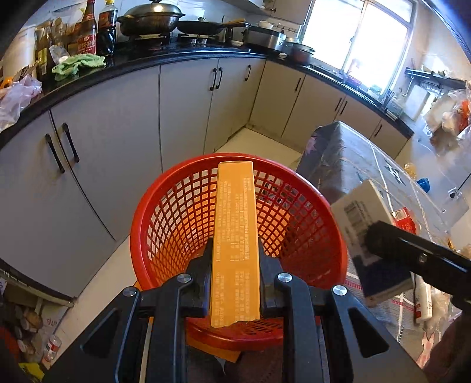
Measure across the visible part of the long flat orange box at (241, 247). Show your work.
True size: about 2.4 cm
Edges: (212, 248), (258, 247)
Size in pixels = sqrt((258 - 212)^2 + (248 - 247)^2) = 46 px
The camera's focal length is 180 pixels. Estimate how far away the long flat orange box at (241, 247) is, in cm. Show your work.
Distance = focal length * true size / size in pixels = 180 * 2.4 / 46 = 9.4 cm
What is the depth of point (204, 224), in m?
0.246
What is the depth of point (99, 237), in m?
0.585
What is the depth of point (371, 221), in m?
0.079
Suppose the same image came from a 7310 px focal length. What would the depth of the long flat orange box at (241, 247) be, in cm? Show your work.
Distance = focal length * true size / size in pixels = 7310 * 2.4 / 46 = 381.4 cm
